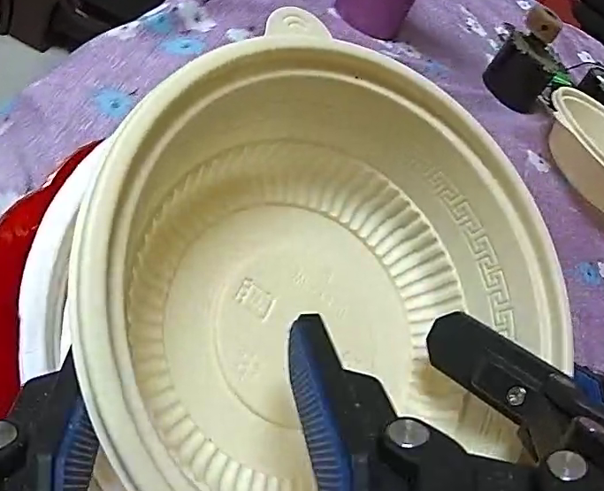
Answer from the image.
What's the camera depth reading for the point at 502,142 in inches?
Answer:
About 16.6 inches.
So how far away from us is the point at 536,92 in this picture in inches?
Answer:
Approximately 18.0 inches.
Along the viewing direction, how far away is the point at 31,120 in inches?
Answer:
Depth: 9.7 inches.
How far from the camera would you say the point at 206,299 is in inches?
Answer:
Roughly 5.9 inches from the viewpoint.
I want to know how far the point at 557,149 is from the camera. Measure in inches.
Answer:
About 16.8 inches from the camera.
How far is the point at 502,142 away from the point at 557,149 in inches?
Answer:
Close to 2.2 inches.
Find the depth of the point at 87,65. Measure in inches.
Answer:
Looks like 11.0 inches.
